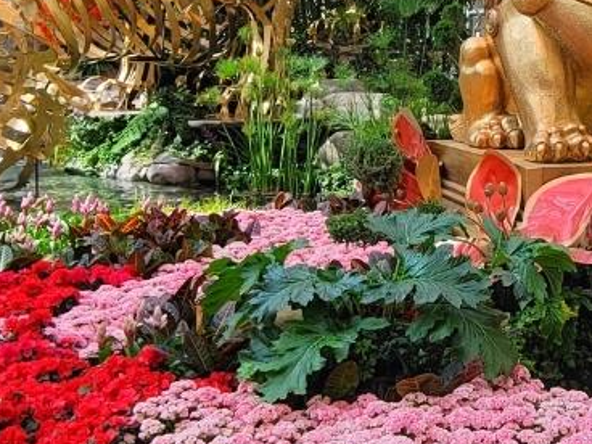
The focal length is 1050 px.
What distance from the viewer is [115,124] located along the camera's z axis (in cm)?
959

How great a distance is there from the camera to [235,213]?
525 cm

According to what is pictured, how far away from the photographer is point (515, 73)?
3.70 m

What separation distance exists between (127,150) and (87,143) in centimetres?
65

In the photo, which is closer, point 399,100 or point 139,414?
point 139,414

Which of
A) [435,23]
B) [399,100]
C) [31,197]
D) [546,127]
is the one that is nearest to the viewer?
[546,127]

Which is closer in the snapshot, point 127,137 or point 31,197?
point 31,197

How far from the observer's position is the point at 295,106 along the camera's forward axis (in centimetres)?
743

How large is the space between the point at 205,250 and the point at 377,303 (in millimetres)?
1745

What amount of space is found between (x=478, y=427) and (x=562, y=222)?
1.11 m

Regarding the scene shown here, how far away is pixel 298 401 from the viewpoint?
101 inches

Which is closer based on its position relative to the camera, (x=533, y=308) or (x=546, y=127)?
(x=533, y=308)

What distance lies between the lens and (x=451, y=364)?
8.81ft

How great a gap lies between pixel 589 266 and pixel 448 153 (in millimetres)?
1066

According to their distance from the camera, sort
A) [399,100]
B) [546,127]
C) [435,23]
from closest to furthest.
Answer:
[546,127]
[399,100]
[435,23]

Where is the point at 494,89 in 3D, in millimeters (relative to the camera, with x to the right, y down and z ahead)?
(759, -505, 3961)

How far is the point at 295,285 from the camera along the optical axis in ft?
8.25

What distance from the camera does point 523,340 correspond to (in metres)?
2.95

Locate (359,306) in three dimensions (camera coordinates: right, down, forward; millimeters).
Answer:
(158, 207, 2630)

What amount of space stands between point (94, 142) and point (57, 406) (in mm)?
7199

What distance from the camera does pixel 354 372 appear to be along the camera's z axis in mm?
2556

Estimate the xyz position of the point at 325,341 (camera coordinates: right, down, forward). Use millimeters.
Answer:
(70, 273, 2456)

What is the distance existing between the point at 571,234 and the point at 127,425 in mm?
1510
